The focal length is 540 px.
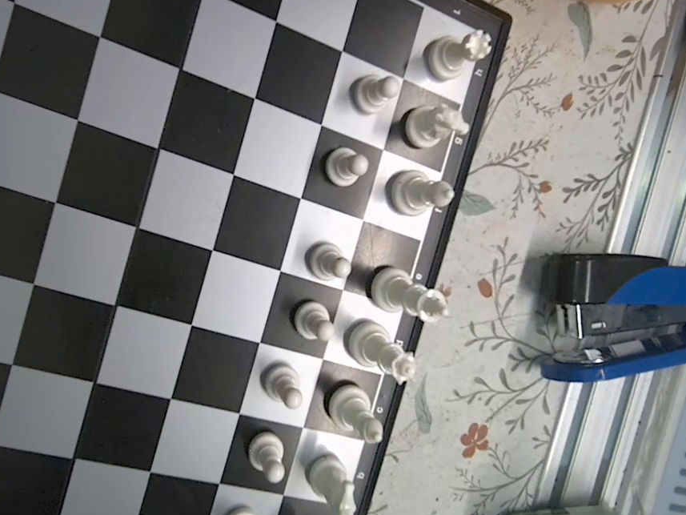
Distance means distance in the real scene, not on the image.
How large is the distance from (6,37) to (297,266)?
0.470 ft

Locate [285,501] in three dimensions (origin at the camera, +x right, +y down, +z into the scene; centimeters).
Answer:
(-2.8, 10.8, 25.4)

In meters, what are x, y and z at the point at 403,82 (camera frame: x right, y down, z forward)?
(0.026, -0.075, 0.253)

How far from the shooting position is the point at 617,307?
0.302 metres

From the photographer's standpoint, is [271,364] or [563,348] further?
[563,348]

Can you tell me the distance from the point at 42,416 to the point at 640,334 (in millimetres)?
305

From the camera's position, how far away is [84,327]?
21.3 centimetres

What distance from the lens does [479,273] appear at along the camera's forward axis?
0.980ft

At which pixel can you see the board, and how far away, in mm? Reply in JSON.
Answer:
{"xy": [102, 175], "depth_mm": 209}

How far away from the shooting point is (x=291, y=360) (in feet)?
0.810

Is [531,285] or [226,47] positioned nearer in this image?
[226,47]

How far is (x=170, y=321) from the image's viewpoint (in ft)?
0.739

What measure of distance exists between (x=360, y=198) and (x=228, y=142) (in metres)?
0.065

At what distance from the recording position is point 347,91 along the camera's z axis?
243 millimetres

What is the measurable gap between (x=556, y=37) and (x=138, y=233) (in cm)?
23.6

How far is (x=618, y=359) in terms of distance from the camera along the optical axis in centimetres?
29.8

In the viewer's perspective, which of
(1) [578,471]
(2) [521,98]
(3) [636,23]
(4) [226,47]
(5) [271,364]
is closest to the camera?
(4) [226,47]

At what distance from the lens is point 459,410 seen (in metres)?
0.304
